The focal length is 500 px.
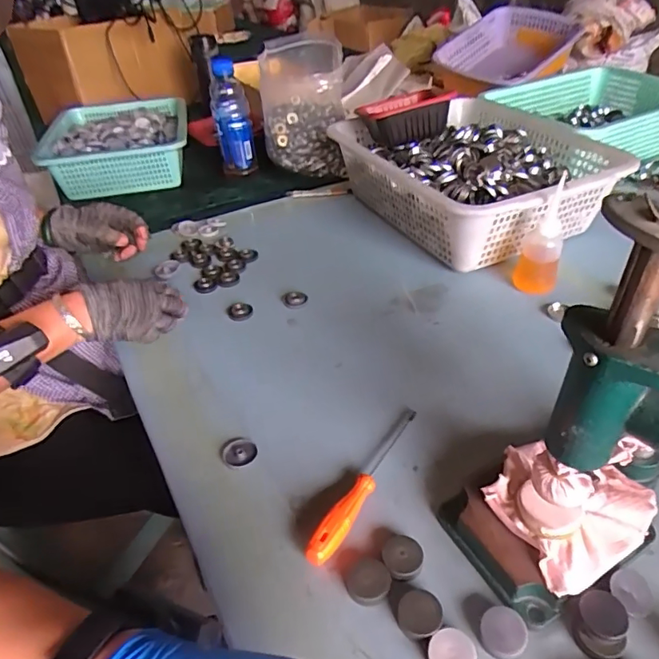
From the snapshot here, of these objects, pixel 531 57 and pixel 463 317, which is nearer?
pixel 463 317

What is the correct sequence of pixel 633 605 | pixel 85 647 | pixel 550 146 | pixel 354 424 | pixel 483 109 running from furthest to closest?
pixel 483 109 → pixel 550 146 → pixel 354 424 → pixel 633 605 → pixel 85 647

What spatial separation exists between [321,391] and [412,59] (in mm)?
1109

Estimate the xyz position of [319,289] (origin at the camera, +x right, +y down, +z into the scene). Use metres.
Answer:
(-0.014, -0.058, 0.743)

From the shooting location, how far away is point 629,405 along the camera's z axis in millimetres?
289

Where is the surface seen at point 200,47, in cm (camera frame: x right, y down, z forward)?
(-34.9, -77.1, 143.5)

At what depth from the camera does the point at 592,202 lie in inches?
29.10

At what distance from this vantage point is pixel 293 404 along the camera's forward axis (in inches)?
21.45

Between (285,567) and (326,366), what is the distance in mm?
247

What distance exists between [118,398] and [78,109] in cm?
92.4

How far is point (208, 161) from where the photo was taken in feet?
3.670

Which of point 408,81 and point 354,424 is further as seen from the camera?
point 408,81

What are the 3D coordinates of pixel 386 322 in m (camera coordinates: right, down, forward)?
(0.076, -0.009, 0.660)

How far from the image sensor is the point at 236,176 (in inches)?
41.53

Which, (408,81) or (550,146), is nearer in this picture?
(550,146)

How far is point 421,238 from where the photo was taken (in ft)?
2.543

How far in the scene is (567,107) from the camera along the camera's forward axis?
1163mm

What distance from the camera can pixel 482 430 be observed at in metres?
0.509

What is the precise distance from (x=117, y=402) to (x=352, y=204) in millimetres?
534

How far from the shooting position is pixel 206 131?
117.3 centimetres

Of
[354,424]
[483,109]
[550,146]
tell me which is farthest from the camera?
[483,109]

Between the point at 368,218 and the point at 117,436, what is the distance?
0.541 m

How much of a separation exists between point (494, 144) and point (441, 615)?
720 mm
